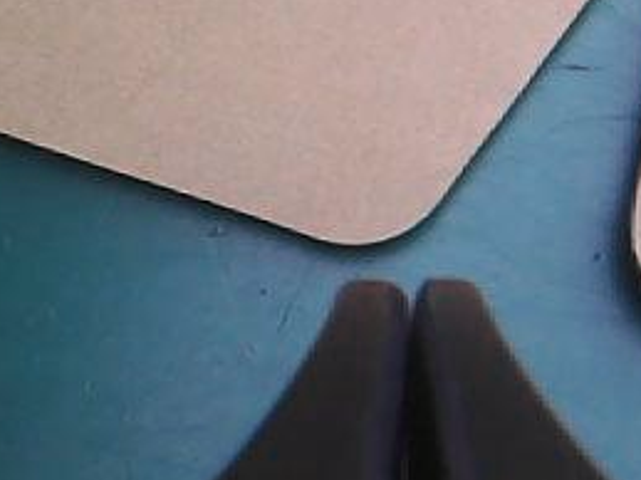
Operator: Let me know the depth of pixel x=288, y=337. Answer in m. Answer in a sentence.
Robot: From where the picture was taken, pixel x=288, y=337 is about 0.227 m away.
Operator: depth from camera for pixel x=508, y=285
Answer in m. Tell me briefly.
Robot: The distance from the camera to pixel x=508, y=285 is 0.227 m.
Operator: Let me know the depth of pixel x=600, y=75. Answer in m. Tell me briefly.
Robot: Along the camera's viewing axis, pixel x=600, y=75 is 0.233 m out.
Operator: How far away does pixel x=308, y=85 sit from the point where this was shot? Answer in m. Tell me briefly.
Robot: The scene depth at pixel x=308, y=85 is 0.237 m.
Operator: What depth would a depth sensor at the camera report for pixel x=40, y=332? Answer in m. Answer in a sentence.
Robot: From the viewpoint of this photo, pixel x=40, y=332 is 0.230 m away.
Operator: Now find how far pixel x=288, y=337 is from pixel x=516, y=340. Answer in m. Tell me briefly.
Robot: The straight-line distance between pixel x=516, y=340 and pixel x=288, y=337 is 0.041 m.
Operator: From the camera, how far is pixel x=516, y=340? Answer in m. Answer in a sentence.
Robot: Seen from the camera, pixel x=516, y=340 lies at a depth of 0.225 m.
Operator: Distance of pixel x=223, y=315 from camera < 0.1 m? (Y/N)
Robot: N
